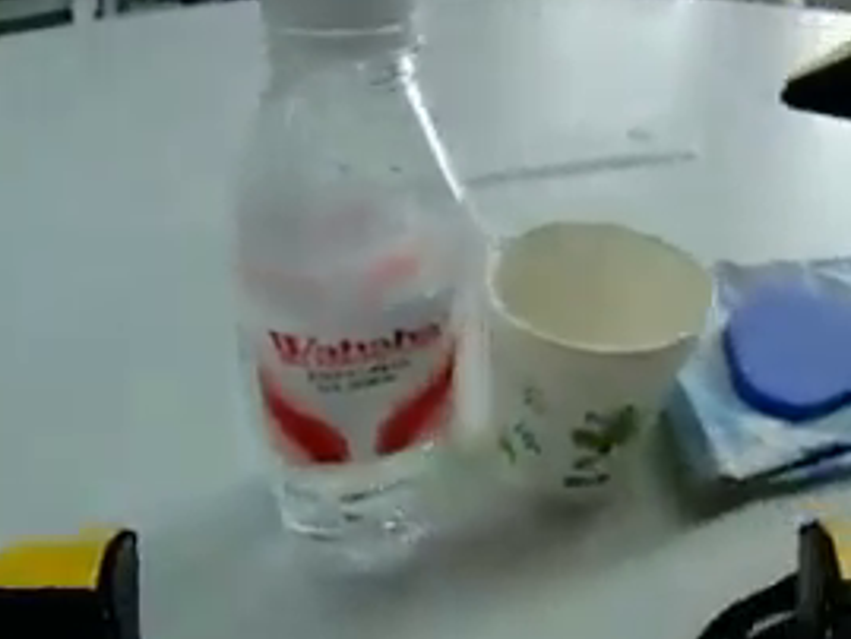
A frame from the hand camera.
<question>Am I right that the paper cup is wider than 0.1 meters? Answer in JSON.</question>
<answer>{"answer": false}</answer>
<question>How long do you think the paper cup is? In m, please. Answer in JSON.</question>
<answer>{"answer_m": 0.09}</answer>
